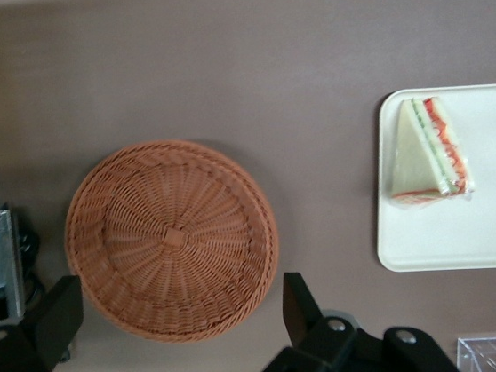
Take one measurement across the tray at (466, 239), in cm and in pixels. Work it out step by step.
True size ≈ 26.8 cm
Opposite edges: (443, 87), (443, 269)
Apparent size = 269 − 87 = 182 px
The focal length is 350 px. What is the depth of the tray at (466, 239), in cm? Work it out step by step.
Depth = focal length × true size ÷ apparent size = 350 × 26.8 ÷ 182 = 51.5 cm
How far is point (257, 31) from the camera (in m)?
0.47
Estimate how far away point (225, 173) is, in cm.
45.6
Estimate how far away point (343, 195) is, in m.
0.50
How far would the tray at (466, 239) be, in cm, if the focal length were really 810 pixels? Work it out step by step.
Depth = focal length × true size ÷ apparent size = 810 × 26.8 ÷ 182 = 119.3 cm
